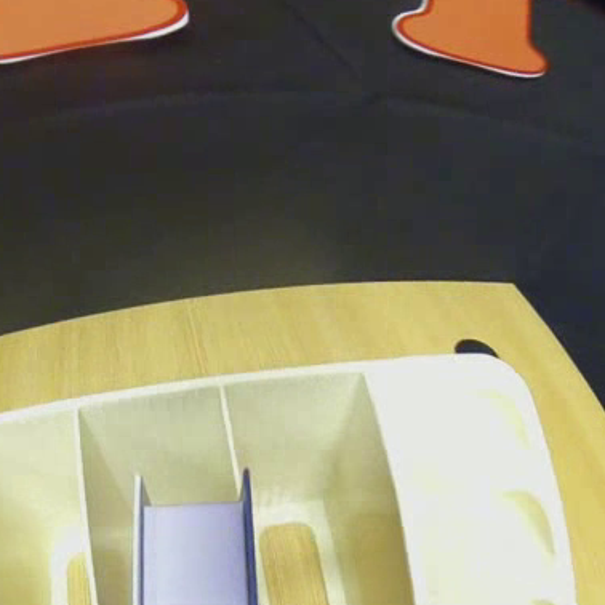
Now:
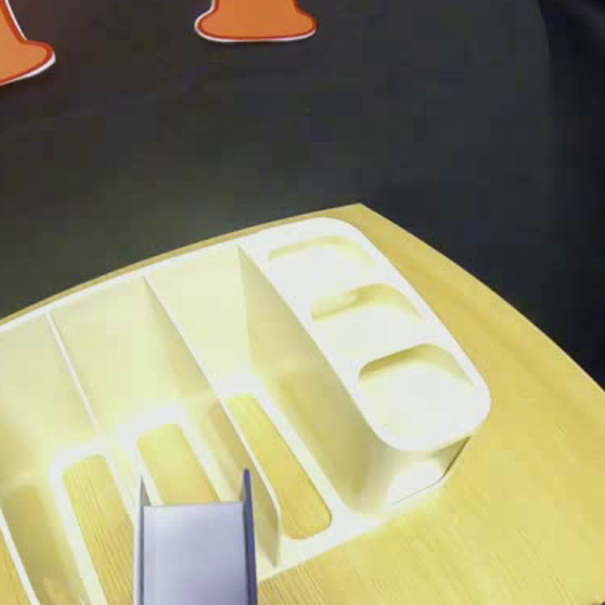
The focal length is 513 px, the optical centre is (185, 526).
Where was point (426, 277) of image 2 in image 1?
[550, 395]
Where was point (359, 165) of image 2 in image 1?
[528, 240]
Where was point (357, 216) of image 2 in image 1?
[504, 303]
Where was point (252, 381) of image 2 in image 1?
[313, 510]
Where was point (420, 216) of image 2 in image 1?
[568, 309]
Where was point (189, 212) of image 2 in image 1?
[312, 245]
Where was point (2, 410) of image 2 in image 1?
[0, 496]
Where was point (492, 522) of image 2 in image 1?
out of view
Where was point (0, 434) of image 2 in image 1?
out of view
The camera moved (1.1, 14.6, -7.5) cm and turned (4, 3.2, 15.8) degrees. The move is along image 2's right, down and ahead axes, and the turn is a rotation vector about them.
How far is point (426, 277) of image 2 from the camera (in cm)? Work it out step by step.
In image 1: (550, 395)
Lens distortion: too large to triangulate
Estimated depth ≈ 54.1 cm
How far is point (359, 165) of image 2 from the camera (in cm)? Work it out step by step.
In image 1: (528, 240)
Lens distortion: too large to triangulate
Estimated depth ≈ 53.3 cm
